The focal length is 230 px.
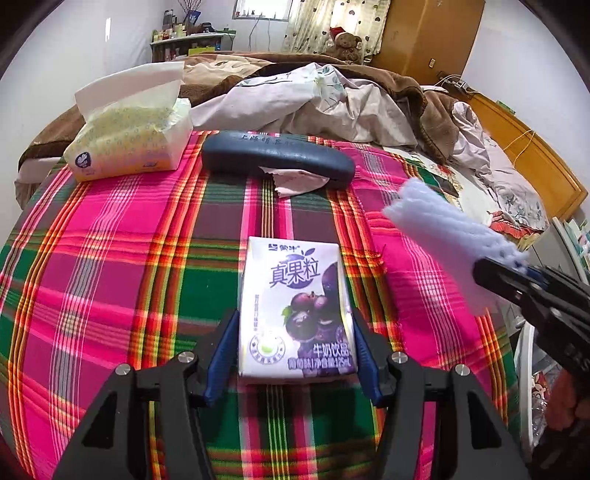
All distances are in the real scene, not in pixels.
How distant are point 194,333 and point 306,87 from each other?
49.6 cm

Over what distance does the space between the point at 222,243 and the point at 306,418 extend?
0.123 m

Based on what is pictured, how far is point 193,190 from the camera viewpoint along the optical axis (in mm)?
179

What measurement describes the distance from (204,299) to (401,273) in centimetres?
14.4

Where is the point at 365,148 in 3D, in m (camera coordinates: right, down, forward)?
(0.100, -0.145, 0.273)

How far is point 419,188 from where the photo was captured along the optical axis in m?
0.115

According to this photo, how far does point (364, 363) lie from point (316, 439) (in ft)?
0.191

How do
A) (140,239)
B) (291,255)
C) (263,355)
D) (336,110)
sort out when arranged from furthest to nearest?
1. (336,110)
2. (140,239)
3. (291,255)
4. (263,355)

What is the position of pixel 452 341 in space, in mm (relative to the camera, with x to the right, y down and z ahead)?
(126, 68, 136)

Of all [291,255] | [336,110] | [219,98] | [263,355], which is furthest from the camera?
[336,110]

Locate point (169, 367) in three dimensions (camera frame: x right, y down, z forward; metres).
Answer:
(-0.044, 0.040, 0.066)

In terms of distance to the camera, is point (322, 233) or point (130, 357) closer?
point (130, 357)

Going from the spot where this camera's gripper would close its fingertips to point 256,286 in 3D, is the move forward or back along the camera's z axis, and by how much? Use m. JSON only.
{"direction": "back", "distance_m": 0.032}

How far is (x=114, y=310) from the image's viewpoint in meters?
0.109

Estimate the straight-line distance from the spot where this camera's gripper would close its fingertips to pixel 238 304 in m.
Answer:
0.032

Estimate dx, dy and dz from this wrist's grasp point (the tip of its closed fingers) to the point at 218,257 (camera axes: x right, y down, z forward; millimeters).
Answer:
(-48, -33, 16)

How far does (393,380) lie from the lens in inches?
2.62

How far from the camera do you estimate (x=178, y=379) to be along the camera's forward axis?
0.061 metres

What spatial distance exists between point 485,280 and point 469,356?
3.01 inches

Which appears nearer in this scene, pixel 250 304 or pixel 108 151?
pixel 250 304

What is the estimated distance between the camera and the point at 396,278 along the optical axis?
0.526ft

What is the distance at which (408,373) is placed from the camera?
6.5 cm

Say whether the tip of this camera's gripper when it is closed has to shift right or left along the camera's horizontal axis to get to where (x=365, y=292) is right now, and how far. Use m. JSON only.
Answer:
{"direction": "right", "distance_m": 0.051}

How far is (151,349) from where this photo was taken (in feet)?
0.338

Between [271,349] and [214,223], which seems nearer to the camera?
[271,349]

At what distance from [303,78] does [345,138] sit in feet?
0.617

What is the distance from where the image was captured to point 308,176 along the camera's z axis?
19.0cm
